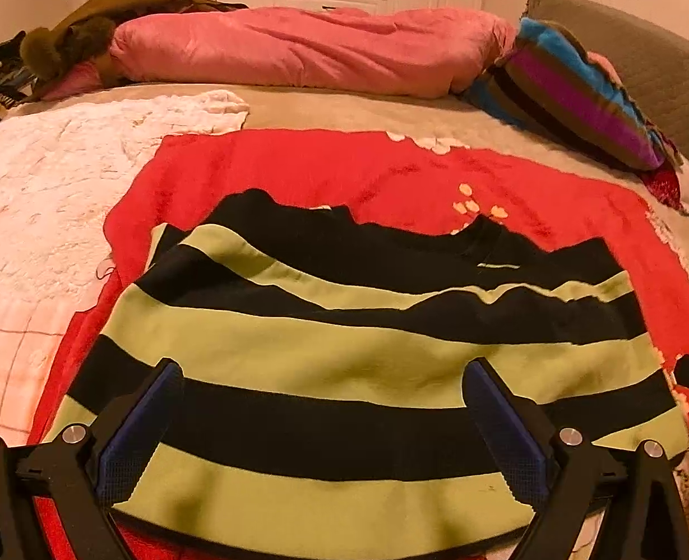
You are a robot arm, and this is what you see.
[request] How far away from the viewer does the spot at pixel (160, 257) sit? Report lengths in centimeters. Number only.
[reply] 19.4
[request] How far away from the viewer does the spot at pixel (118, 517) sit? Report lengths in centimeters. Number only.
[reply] 11.0
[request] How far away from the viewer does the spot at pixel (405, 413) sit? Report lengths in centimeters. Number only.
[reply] 16.9
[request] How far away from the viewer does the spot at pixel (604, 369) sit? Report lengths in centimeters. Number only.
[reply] 19.8
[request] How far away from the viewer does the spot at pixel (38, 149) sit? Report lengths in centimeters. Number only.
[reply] 36.4
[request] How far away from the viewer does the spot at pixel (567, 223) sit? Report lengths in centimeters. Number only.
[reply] 36.9
